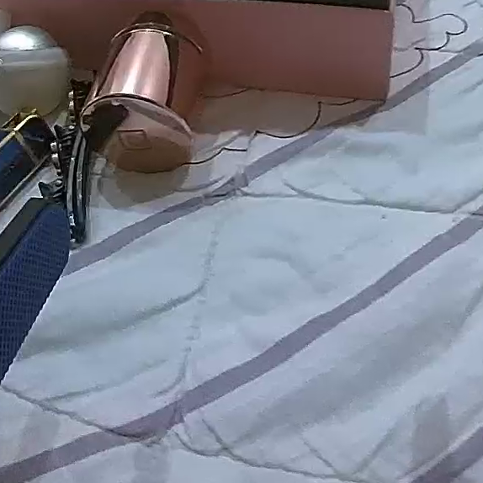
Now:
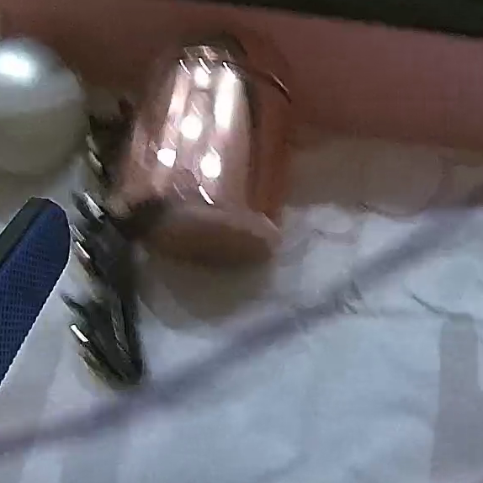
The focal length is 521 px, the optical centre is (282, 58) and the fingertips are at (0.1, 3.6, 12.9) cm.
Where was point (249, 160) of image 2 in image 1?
[169, 82]
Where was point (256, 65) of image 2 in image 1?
[179, 31]
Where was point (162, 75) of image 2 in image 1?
[118, 42]
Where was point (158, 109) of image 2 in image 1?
[114, 62]
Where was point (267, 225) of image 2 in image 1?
[182, 127]
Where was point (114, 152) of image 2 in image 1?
[84, 97]
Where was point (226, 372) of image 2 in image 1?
[151, 232]
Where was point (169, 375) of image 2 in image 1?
[110, 236]
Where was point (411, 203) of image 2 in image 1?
[290, 128]
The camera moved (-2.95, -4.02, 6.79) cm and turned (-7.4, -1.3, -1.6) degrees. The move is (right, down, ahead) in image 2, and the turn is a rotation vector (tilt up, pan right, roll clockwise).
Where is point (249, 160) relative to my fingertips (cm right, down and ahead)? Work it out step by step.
Match in image 1: (169, 82)
Lens distortion: small
Corrected for the turn = (169, 82) rotated by (7.4, 1.3, 1.6) degrees = (181, 12)
Shift in y = 12 - 160 = -148 px
Pixels from centre = 12 - 58 = -46 px
Depth = (focal length × move down - pixels from centre × move ahead) / shift = (521 × (-4.02) - (-46) × 6.79) / (-148) = (-2094.42 - (-312.34)) / (-148) = -1782.08 / (-148) = 12.0 cm
Right of the camera = (x - centre x) × depth / focal length = (249 - 282) × 12.0 / 521 = -0.8 cm
Down from the camera = (y - centre y) × depth / focal length = (160 - 58) × 12.0 / 521 = 2.3 cm
Offset = (right, down, depth) - fingertips = (-0.8, 2.3, 12.0) - (0.1, 3.6, 12.9) = (-0.9, -1.3, -0.9) cm
Would closing now pinch that exact spot? maybe
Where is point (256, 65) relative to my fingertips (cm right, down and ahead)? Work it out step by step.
Match in image 1: (179, 31)
Lens distortion: small
Corrected for the turn = (179, 31) rotated by (7.4, 1.3, 1.6) degrees = (191, -40)
Shift in y = -40 - 65 = -105 px
Pixels from centre = -40 - 58 = -98 px
Depth = (focal length × move down - pixels from centre × move ahead) / shift = (521 × (-4.02) - (-98) × 6.79) / (-105) = (-2094.42 - (-665.42)) / (-105) = -1429 / (-105) = 13.6 cm
Right of the camera = (x - centre x) × depth / focal length = (256 - 282) × 13.6 / 521 = -0.7 cm
Down from the camera = (y - centre y) × depth / focal length = (65 - 58) × 13.6 / 521 = 0.2 cm
Offset = (right, down, depth) - fingertips = (-0.7, 0.2, 13.6) - (0.1, 3.6, 12.9) = (-0.8, -3.4, 0.7) cm
Would closing now pinch that exact spot? no
